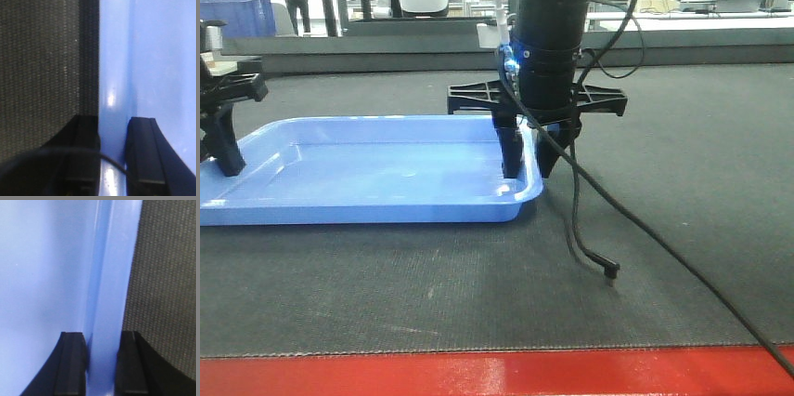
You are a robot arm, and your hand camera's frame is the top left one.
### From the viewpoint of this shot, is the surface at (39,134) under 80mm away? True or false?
False.

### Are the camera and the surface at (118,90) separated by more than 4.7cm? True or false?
True.

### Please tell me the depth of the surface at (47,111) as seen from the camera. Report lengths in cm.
Approx. 14.4cm.

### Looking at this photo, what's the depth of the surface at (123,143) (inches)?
Approx. 4.1in.

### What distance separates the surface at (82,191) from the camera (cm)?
Approx. 7.6cm.

